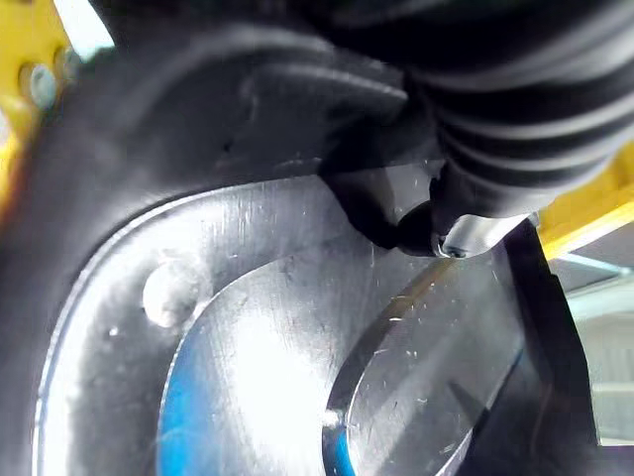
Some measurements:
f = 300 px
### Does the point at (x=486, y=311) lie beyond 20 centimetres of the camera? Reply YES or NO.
NO

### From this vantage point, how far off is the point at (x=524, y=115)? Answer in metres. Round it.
0.07 metres

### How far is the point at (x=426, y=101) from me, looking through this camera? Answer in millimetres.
79 millimetres

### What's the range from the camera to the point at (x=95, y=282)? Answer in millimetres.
62 millimetres

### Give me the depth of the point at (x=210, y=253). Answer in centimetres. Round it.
7 centimetres

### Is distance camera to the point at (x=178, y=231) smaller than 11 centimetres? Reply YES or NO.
YES

